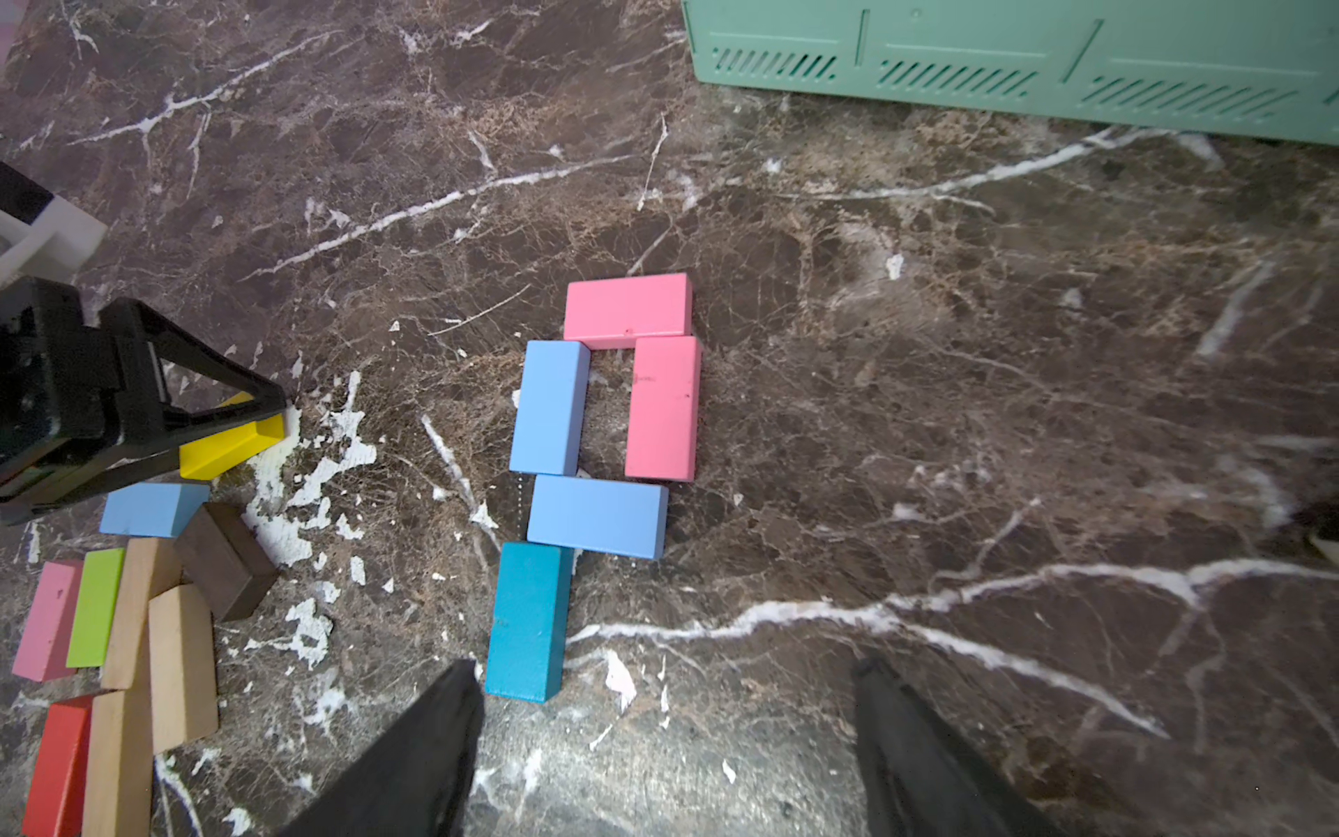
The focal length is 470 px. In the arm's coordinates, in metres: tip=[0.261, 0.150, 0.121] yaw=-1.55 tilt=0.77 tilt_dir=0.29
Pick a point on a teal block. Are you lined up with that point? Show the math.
Teal block: pixel (527, 622)
Where the gripper would land if it went straight down: (733, 621)
Gap right in the picture ≈ -0.088 m
Gap up in the picture ≈ -0.001 m
Picture right, in the arm's axes = (cos(yaw), sin(yaw)) = (cos(-1.55), sin(-1.55)) = (0.021, -1.000)
Picture up, in the arm's axes = (-sin(yaw), cos(yaw)) = (1.000, 0.021)
Move = gap right × picture right + gap up × picture up = -0.088 × (0.021, -1.000) + (-0.001) × (1.000, 0.021) = (-0.003, 0.088) m
New position = tip + move = (0.261, 0.150) + (-0.003, 0.088) = (0.258, 0.238) m
Length of the move = √((-0.003)² + 0.088²) = 0.088 m
Lined up (within 0.02 m)? 0.088 ≥ 0.02, so no
